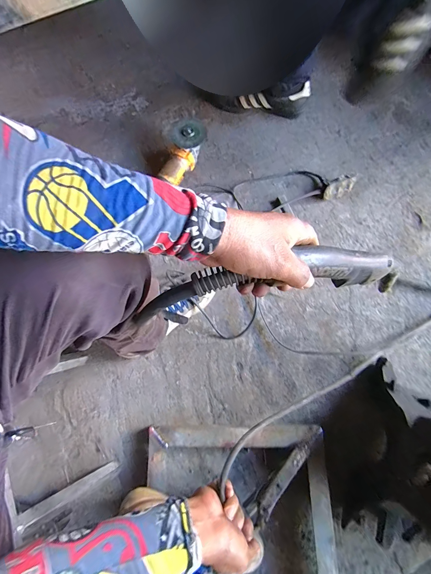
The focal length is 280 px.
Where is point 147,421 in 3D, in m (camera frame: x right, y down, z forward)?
(-0.158, 0.311, 0.659)

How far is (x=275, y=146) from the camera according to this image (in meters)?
0.876

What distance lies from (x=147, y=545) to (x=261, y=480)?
14.03 inches

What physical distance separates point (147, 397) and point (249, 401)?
0.791 feet

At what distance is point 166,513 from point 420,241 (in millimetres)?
860

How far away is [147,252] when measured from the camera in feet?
0.782

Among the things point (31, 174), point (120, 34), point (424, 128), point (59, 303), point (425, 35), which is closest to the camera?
point (31, 174)

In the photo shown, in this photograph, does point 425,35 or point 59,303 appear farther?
point 425,35

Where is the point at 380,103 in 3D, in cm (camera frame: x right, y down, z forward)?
(52.1, -57.8, 89.7)

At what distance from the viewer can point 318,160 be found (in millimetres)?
849

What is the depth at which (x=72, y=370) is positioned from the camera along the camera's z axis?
69.6 cm

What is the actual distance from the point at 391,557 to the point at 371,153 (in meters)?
1.013

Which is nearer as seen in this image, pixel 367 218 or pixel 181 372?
pixel 181 372

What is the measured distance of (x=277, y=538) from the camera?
23.48 inches

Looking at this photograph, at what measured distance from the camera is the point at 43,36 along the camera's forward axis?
106.1cm

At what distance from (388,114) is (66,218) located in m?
1.069

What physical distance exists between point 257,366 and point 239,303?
0.160 m

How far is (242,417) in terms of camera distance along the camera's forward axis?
2.137 ft

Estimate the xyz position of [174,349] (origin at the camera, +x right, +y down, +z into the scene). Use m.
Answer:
(-0.101, 0.154, 0.701)

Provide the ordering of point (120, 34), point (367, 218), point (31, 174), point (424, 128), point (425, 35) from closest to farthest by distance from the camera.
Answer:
point (31, 174) < point (425, 35) < point (367, 218) < point (424, 128) < point (120, 34)

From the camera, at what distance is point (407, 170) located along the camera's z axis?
2.766 ft

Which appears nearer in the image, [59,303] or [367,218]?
[59,303]

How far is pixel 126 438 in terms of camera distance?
653mm
